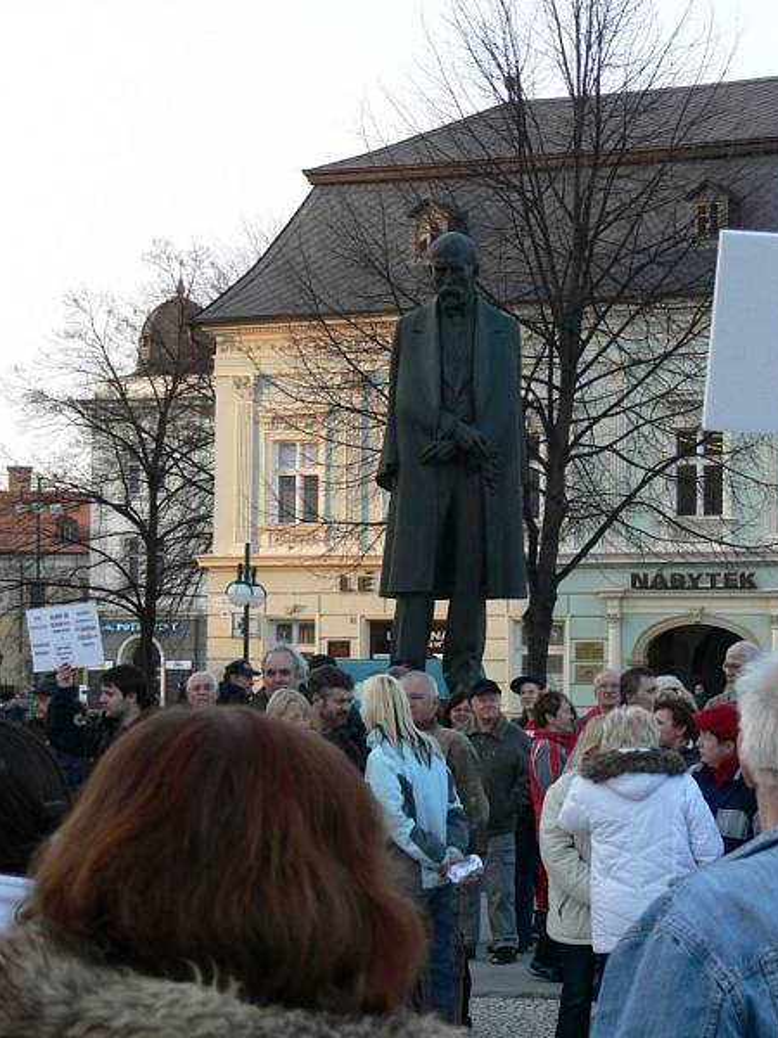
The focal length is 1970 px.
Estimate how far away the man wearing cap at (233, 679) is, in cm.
1250.0
